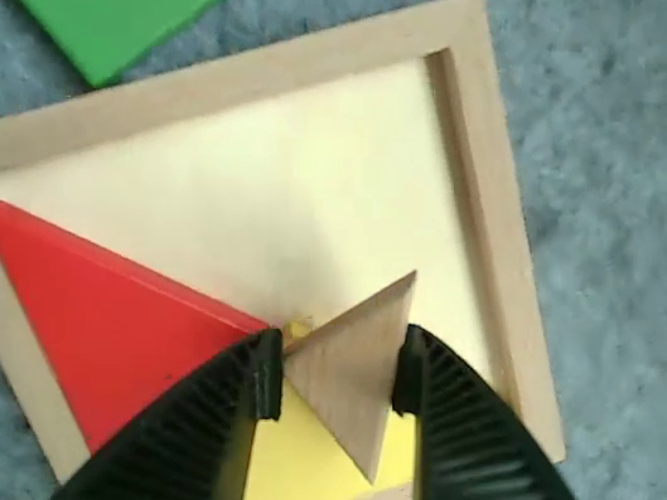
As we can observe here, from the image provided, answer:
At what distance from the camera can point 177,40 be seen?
0.120 meters

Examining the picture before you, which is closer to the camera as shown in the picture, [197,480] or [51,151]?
[197,480]

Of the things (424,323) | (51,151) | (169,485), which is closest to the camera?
(169,485)

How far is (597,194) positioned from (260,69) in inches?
3.49

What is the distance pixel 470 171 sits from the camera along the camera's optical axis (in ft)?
0.422

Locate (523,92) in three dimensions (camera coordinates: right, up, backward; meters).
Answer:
(0.045, 0.037, -0.134)

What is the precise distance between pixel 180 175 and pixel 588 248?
103 mm

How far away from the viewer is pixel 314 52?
0.117 m

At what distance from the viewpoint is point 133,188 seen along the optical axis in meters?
0.124

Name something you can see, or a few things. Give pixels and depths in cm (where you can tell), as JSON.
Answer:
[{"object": "small bare-wood triangle", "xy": [358, 416]}, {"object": "large red triangle", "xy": [97, 328], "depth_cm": 12.4}, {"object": "square wooden tray", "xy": [487, 188], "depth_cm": 12.9}]

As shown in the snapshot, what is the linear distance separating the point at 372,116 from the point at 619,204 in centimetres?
6.9

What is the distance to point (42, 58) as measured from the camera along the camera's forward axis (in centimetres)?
11.7

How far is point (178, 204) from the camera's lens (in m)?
0.127

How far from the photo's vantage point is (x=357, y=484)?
0.143m

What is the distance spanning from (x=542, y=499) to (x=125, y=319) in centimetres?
8.9

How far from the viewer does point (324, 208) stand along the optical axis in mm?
132

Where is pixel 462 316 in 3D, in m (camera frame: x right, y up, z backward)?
(0.032, -0.017, -0.144)

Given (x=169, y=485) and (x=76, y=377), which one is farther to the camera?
(x=76, y=377)
